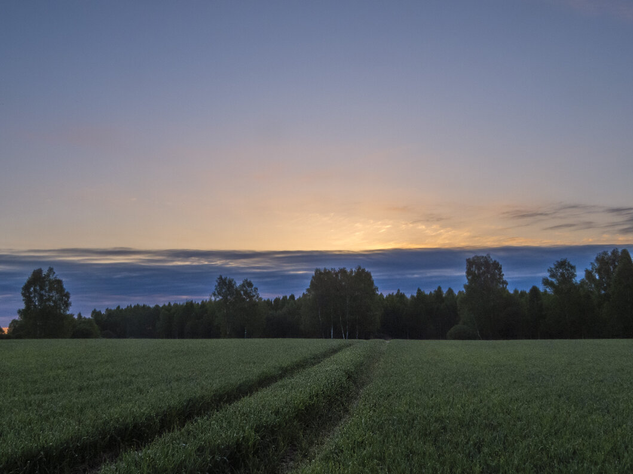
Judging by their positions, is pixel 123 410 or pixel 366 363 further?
pixel 366 363

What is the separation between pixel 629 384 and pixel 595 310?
255ft

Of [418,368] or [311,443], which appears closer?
[311,443]

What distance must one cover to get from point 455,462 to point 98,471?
714 cm

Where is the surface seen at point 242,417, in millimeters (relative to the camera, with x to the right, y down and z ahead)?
(-1978, 4842, 10344)

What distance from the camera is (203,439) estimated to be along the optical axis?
8506 mm

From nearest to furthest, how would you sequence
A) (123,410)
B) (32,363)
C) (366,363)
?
(123,410)
(32,363)
(366,363)

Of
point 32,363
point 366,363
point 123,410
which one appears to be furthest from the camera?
point 366,363

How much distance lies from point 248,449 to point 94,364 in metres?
18.6

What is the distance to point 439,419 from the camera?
10.5 meters

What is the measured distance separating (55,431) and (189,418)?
3.88 m

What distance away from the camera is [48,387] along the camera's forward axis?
49.7 feet

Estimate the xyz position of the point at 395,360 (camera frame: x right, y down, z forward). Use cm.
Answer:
(579, 913, 2829)

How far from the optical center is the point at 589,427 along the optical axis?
941 cm

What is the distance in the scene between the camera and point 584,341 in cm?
5270

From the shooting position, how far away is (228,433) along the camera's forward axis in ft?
28.8

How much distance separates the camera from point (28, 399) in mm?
12866

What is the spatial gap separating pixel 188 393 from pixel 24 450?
596cm

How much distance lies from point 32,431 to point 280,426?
5.78 m

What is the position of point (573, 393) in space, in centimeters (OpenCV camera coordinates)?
(930, 569, 1388)

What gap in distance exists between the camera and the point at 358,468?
7109mm

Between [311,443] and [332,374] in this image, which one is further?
[332,374]

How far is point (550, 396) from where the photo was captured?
13.3 meters
